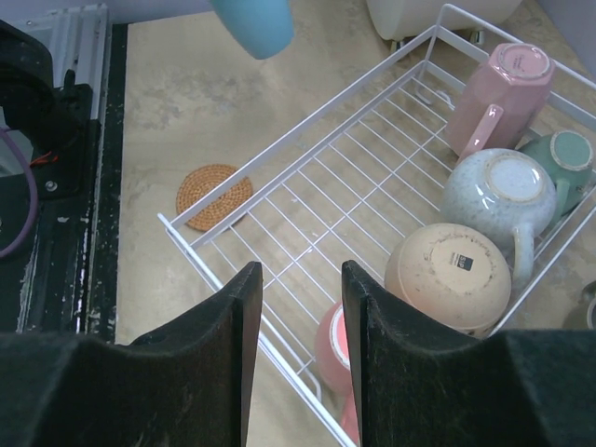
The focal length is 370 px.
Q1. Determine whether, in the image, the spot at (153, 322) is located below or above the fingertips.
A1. below

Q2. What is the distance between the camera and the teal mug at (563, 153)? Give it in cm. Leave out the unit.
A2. 35.8

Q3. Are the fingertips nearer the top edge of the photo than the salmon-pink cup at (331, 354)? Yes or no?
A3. yes

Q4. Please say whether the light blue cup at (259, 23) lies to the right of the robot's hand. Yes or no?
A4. no

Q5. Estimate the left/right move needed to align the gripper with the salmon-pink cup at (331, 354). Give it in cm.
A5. 2.0 right

